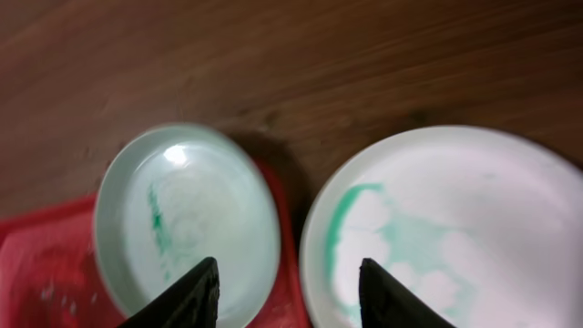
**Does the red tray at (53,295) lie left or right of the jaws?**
The red tray at (53,295) lies to the gripper's left.

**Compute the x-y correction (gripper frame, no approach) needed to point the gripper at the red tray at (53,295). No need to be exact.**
The in-plane displacement from the gripper axis to the red tray at (53,295) amounts to 26 cm to the left and 20 cm down.

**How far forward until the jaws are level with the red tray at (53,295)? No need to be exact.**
Along the gripper's pointing direction, the red tray at (53,295) lies ahead of the fingertips by 16 cm.

